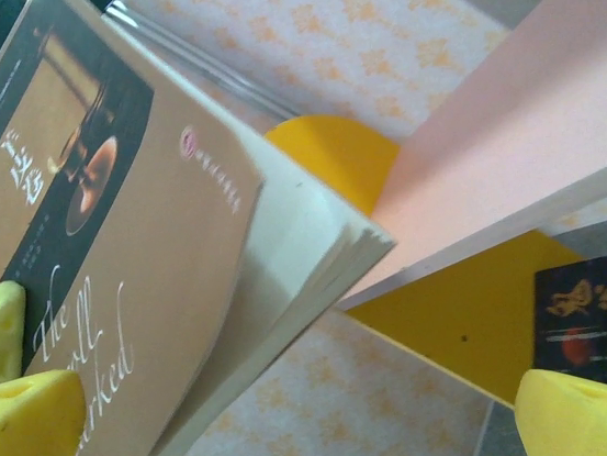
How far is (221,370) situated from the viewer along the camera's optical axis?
0.370 feet

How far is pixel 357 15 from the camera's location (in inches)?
23.40

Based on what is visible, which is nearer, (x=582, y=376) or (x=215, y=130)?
(x=215, y=130)

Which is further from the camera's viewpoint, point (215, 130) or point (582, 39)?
point (582, 39)

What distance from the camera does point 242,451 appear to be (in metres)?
0.680

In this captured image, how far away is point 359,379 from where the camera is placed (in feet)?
2.485

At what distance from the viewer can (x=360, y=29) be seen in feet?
2.010

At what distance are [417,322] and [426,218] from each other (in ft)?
0.527

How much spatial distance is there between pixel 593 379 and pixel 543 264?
143 mm

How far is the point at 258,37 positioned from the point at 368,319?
0.538 m

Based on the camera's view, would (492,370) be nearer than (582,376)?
No

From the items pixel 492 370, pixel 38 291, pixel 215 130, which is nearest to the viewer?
pixel 215 130

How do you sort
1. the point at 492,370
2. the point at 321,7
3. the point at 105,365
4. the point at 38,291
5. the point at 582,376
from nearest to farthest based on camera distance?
the point at 105,365 < the point at 38,291 < the point at 582,376 < the point at 492,370 < the point at 321,7

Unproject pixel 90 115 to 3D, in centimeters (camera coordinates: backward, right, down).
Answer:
(-15.6, -7.8, -4.1)

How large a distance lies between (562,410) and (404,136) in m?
0.732

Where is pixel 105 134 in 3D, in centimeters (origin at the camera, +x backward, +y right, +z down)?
(-14.8, -6.8, -3.2)

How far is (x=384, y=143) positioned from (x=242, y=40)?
41.1cm

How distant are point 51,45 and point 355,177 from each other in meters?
0.308

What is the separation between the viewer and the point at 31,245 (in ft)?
0.542

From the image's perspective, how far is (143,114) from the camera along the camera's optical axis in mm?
134

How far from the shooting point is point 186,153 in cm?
11.5

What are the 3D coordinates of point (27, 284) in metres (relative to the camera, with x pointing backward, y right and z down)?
(-0.162, -0.105, 0.021)

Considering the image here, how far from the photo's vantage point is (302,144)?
0.438 m
